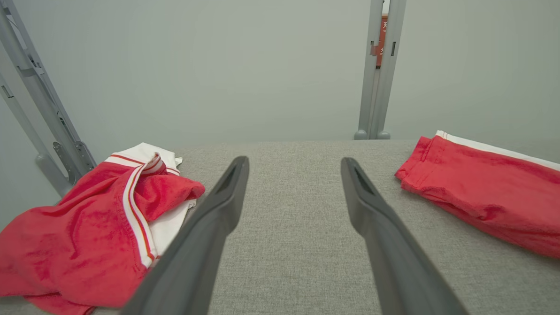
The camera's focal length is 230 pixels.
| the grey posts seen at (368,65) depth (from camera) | 0.612 meters. |
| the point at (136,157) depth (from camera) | 0.325 meters. |
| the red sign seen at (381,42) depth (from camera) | 0.579 meters. |
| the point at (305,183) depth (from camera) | 0.308 meters. |
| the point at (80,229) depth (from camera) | 0.239 meters. |
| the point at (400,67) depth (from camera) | 0.596 meters. |
